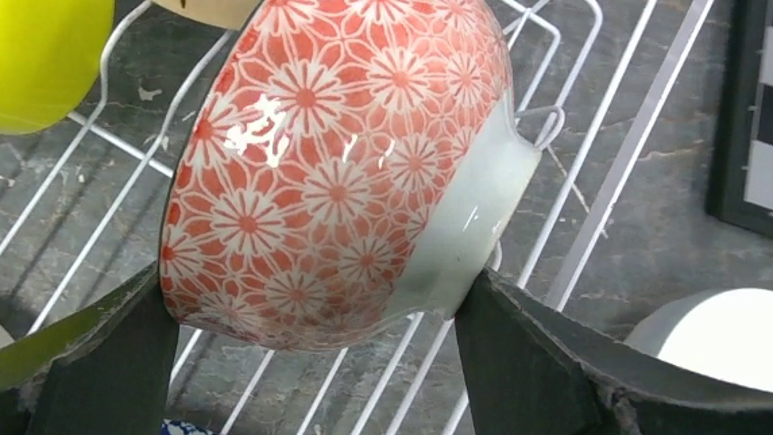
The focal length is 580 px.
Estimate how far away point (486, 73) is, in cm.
11.8
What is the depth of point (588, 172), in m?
0.324
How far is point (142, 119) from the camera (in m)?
0.285
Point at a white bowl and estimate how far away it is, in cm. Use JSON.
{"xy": [746, 337], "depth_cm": 25.6}
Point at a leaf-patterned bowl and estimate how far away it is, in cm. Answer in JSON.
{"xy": [358, 165], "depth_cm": 10.6}
